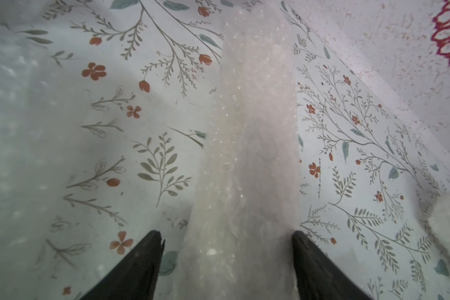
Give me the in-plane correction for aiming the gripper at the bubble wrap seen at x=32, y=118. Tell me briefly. Just 13.5 cm to the left and 5.0 cm up.
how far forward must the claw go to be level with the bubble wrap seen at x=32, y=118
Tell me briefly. Estimated 4.9 cm.
